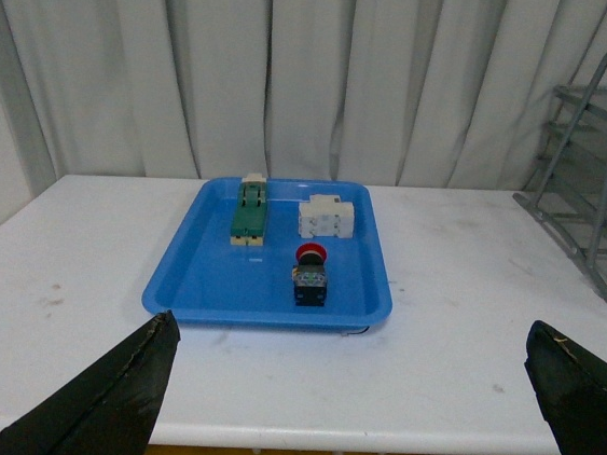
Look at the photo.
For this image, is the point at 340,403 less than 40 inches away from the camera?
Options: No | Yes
Yes
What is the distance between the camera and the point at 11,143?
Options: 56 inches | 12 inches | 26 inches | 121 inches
26 inches
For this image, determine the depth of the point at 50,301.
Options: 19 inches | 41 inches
19 inches
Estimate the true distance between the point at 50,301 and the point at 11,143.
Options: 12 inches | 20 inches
12 inches
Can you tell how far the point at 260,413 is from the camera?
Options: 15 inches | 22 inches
15 inches
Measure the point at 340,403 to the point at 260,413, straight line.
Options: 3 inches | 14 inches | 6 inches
3 inches
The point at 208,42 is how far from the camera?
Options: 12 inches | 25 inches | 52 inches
25 inches
